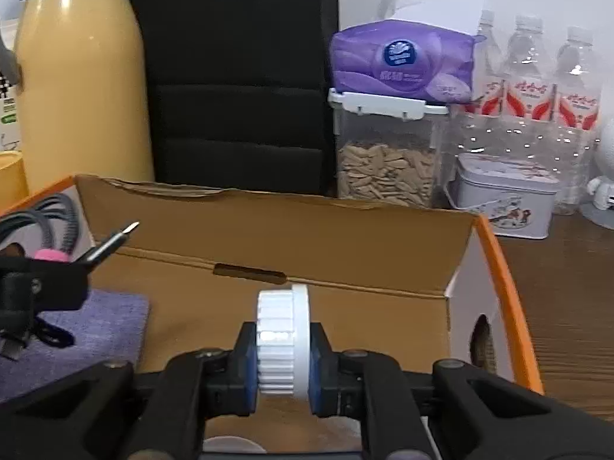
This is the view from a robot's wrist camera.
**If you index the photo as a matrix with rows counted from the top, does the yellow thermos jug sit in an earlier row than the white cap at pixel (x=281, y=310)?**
Yes.

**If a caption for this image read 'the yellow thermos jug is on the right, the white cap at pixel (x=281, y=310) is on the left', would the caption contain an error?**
Yes.

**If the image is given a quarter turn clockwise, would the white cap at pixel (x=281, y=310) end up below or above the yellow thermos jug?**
Below.

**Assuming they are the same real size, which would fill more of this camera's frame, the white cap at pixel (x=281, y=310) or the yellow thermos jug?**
The white cap.

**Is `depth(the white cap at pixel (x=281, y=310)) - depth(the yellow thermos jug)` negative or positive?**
Negative.

